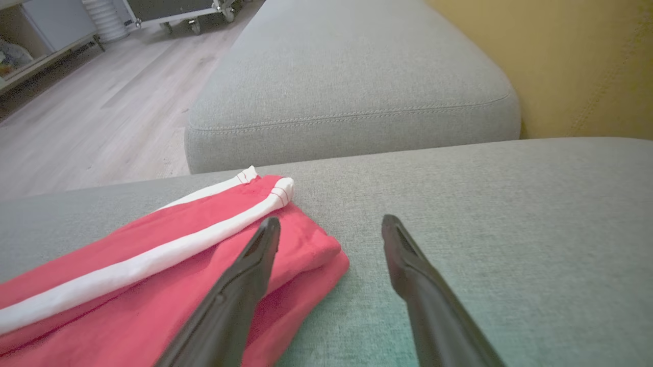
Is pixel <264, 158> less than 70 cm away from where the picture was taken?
yes
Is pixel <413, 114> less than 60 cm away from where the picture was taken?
yes
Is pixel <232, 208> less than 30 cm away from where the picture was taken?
yes
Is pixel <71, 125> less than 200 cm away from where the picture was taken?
yes
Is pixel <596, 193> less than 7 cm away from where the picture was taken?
no
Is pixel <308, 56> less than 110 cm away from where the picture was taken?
yes
